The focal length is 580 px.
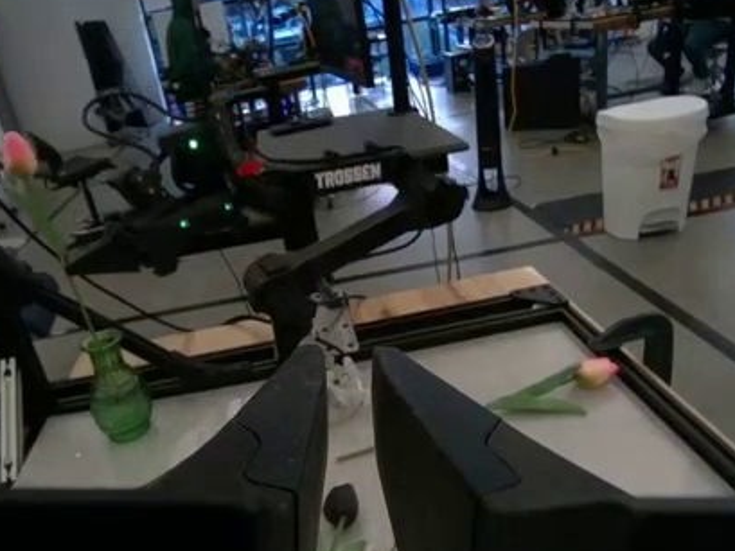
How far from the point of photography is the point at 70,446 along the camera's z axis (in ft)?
2.273

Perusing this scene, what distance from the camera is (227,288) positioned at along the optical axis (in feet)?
10.242

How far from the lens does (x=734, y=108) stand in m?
4.600

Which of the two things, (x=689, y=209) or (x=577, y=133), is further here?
(x=577, y=133)

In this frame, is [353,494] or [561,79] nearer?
[353,494]

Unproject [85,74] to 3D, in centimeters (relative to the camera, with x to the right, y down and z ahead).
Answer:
(-257.9, -184.4, 503.1)

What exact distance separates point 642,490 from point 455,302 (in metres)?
0.389

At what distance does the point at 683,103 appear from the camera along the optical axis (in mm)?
2906

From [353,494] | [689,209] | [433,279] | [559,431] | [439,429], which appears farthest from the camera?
[689,209]

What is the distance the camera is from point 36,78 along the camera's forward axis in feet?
16.057

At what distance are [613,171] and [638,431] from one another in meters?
2.640

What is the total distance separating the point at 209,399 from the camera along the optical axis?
759 mm

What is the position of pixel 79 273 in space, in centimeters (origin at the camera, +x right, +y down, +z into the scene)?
(-32.3, -0.2, 62.1)

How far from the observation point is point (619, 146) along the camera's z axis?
2911 mm

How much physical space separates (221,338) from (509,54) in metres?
4.805

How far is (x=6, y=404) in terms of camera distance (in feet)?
2.258

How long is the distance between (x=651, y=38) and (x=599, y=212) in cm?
216.9
